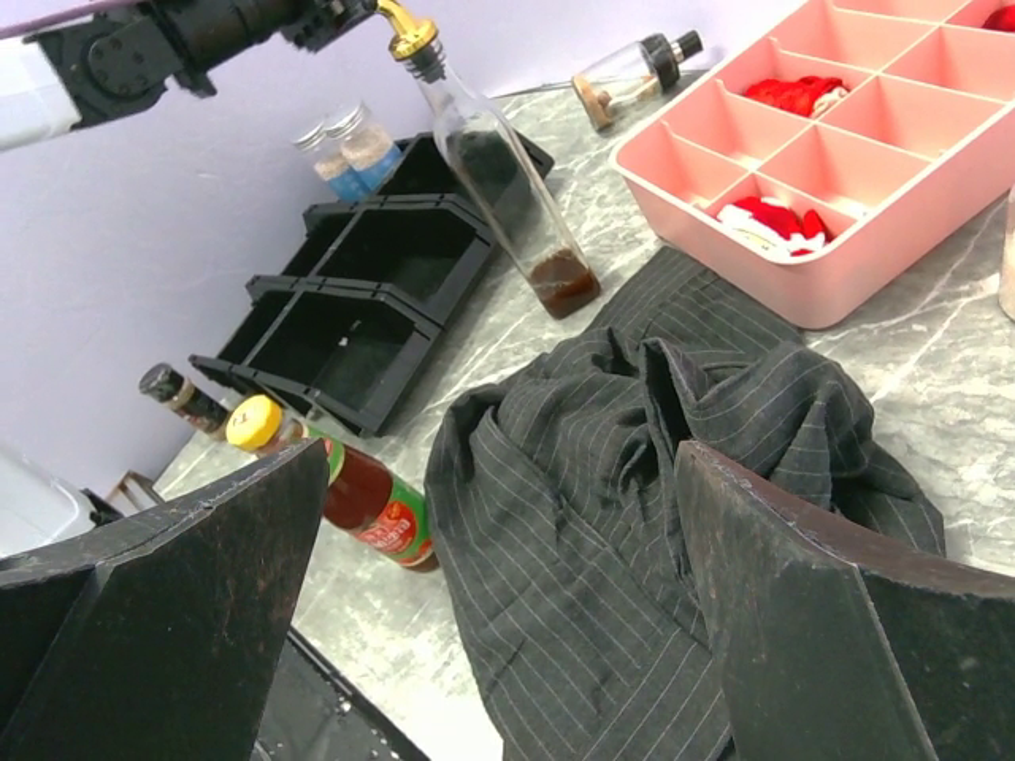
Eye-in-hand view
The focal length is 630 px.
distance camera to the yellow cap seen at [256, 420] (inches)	14.2
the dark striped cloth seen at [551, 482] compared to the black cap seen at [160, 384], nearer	dark striped cloth
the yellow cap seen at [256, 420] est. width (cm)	3.3
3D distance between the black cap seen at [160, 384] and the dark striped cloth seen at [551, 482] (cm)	47.8
